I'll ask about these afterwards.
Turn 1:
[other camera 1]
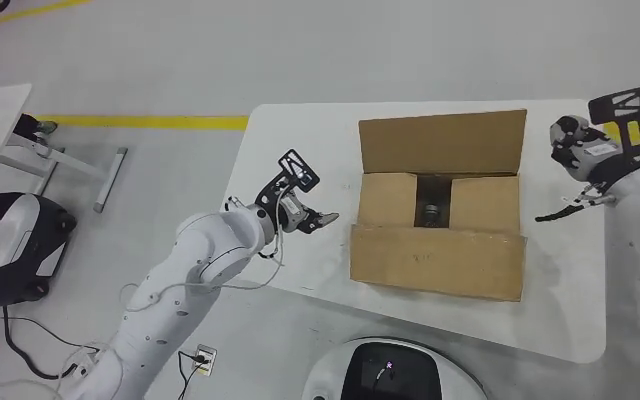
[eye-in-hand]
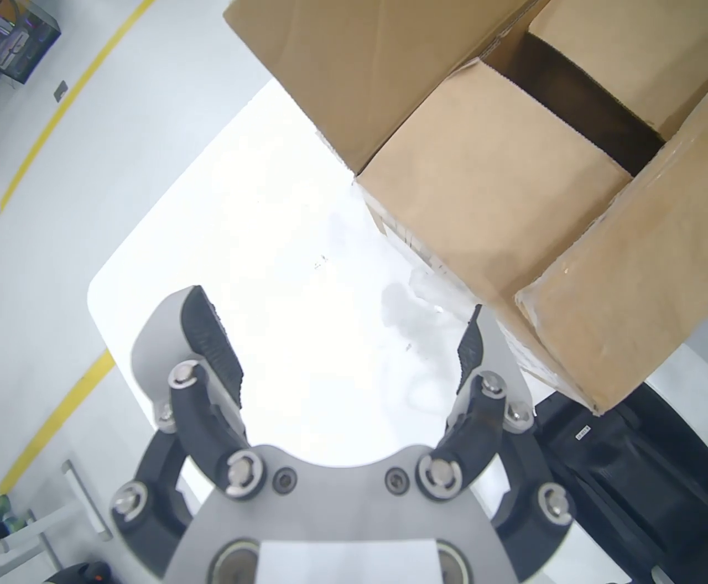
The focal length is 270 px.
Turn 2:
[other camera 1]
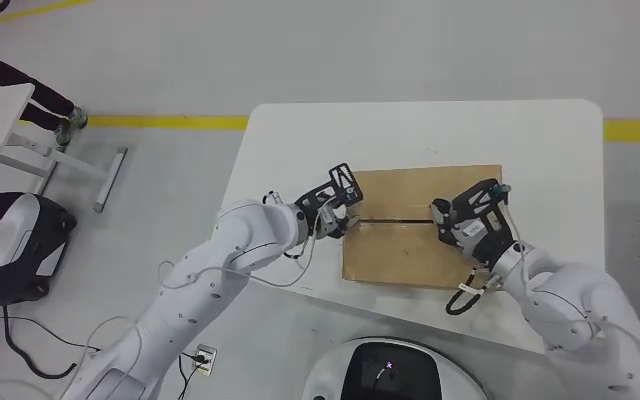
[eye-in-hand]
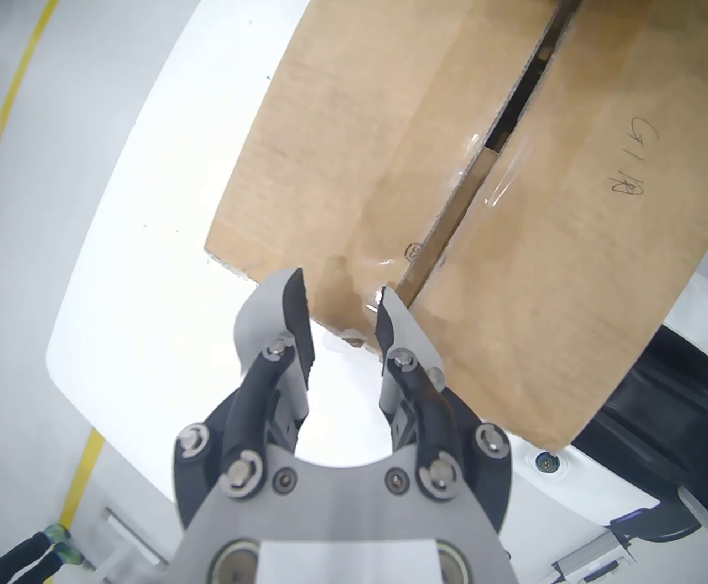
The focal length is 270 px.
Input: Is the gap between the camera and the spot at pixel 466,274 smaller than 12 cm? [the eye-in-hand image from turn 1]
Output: No.
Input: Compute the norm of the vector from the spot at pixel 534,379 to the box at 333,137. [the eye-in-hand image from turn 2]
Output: My estimate is 16.1 cm.
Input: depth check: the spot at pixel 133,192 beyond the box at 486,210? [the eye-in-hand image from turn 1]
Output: Yes.
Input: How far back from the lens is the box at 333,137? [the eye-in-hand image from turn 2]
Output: I'd say 13.7 cm.
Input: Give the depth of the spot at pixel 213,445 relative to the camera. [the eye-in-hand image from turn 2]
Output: Close to 6.7 cm.
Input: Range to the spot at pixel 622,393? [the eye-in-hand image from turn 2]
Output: 55.0 cm, roughly.
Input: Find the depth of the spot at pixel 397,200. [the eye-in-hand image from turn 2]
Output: Somewhere near 13.3 cm.
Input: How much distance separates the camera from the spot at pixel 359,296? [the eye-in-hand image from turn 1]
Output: I'd say 36.4 cm.
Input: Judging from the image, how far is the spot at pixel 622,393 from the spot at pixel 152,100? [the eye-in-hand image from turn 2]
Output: The distance is about 103.8 cm.
